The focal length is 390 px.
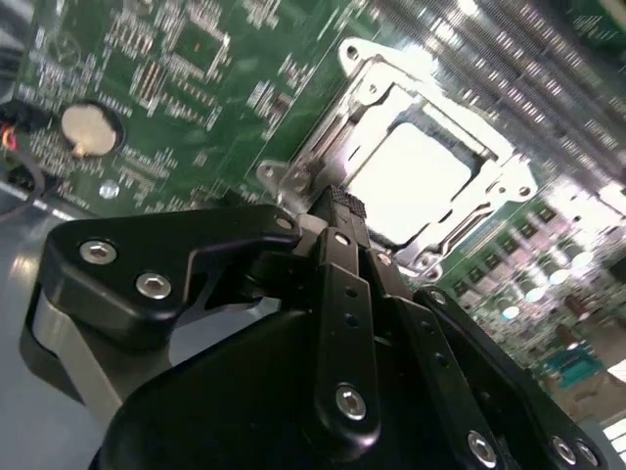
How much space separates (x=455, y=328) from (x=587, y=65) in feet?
0.356

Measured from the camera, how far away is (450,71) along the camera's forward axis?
5.49 inches

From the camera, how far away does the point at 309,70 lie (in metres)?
0.141

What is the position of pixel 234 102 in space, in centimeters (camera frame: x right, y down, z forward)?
(-3.0, -5.0, 14.8)

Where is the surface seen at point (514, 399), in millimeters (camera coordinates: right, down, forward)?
(48, 40, 91)

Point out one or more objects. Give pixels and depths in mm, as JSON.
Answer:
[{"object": "metal-framed socket", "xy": [323, 147], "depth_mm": 151}, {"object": "coin battery", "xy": [86, 130], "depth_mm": 147}, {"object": "cpu", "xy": [406, 180], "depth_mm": 156}]

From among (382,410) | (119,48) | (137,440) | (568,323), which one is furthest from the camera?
(568,323)

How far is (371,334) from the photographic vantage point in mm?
84

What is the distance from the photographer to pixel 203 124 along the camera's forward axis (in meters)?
0.152

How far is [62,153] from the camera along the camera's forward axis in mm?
159

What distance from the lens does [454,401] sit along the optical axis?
0.074m

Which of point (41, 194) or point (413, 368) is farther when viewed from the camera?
point (41, 194)

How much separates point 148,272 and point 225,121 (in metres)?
0.092

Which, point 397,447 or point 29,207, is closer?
point 397,447

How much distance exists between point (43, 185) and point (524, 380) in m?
0.179

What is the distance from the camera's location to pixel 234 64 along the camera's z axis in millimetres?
140

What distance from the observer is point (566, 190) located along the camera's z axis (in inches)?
6.55

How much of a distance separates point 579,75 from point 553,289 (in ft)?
0.353
